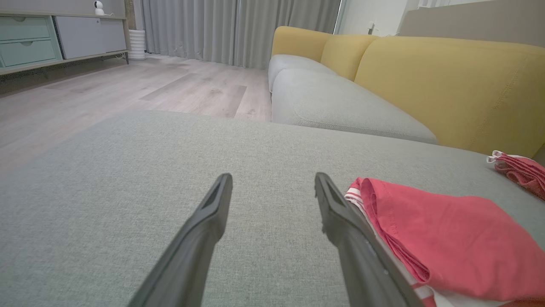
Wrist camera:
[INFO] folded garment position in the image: <447, 242>
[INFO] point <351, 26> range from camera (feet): 8
